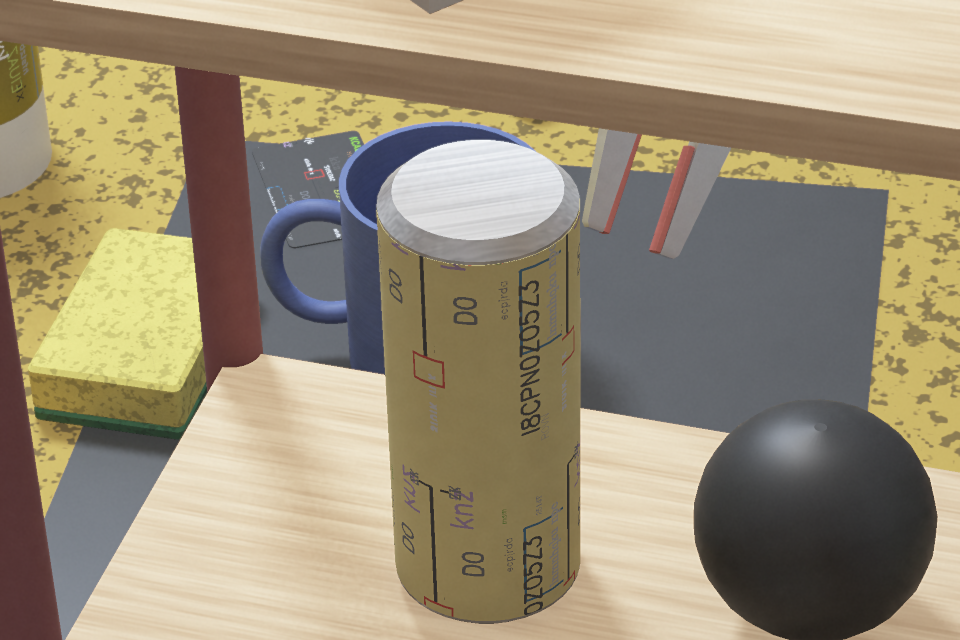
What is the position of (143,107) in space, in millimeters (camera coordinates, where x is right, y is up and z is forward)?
(-168, 106, 1478)

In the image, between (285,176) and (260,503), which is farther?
(285,176)

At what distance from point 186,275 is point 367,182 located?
95 mm

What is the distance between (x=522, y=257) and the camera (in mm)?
751

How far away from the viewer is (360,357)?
4.226ft

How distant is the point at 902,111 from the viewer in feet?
2.046

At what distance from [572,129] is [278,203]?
0.505ft

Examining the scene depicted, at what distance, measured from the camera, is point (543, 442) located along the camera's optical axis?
0.792m

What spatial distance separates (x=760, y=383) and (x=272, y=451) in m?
0.442

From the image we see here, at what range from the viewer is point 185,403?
126.5 cm

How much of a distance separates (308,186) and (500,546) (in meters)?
0.629

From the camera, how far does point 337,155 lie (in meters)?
1.438

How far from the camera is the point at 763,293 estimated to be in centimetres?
134.5

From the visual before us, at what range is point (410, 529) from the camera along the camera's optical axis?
0.818 m

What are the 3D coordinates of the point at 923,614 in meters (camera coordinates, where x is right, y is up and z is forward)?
(0.125, -0.083, 0.830)

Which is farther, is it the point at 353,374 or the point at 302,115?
the point at 302,115

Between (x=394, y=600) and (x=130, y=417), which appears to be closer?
(x=394, y=600)
